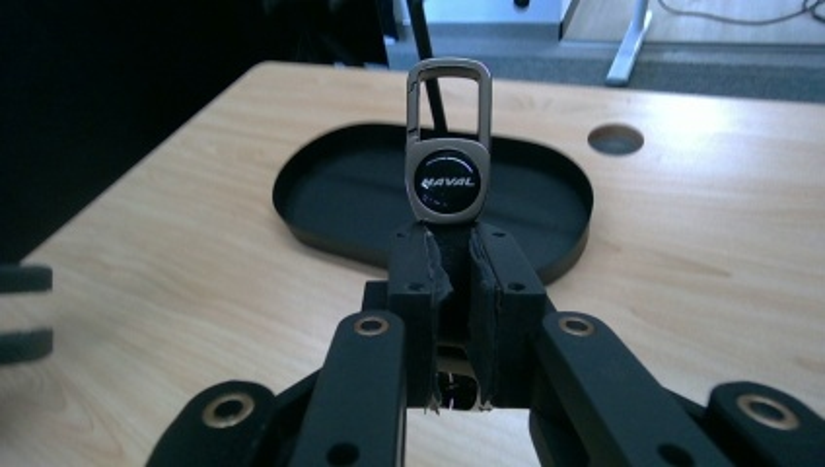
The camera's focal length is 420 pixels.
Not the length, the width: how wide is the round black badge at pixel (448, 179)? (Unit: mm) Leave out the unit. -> 17
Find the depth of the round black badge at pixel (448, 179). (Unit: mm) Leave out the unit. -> 111
